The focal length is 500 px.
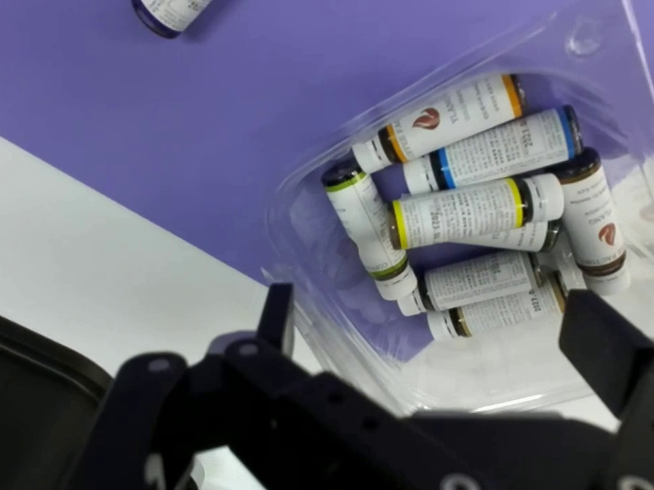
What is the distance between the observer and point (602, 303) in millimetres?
141

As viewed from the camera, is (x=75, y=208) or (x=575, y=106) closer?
(x=575, y=106)

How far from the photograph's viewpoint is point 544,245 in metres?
0.248

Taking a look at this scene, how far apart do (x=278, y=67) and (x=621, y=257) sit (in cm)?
19.3

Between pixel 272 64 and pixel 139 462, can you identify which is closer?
pixel 139 462

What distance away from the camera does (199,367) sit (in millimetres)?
118

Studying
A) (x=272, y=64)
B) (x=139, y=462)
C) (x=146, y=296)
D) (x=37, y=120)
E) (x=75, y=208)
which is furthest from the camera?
(x=146, y=296)

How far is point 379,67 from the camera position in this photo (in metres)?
0.233

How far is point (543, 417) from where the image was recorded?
0.320 ft

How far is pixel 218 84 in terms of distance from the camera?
24.9 centimetres

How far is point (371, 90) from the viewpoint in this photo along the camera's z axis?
0.240m

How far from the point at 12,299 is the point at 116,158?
0.163 meters

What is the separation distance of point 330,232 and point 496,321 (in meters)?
0.107

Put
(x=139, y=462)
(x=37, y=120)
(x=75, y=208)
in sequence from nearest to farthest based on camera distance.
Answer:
(x=139, y=462) → (x=37, y=120) → (x=75, y=208)

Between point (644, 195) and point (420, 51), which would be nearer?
point (420, 51)

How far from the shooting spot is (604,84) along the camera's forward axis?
224 mm

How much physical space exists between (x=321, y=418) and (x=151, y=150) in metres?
0.228

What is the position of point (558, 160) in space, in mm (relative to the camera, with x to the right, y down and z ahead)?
(103, -38, 221)

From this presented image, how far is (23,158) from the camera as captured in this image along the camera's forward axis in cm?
29.1

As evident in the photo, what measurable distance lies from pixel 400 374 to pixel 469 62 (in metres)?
0.220

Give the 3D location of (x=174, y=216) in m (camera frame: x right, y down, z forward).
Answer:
(-0.091, -0.017, 0.301)

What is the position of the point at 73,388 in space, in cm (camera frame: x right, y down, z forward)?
(-19.5, 11.1, 38.9)

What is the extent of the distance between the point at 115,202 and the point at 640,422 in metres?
0.287
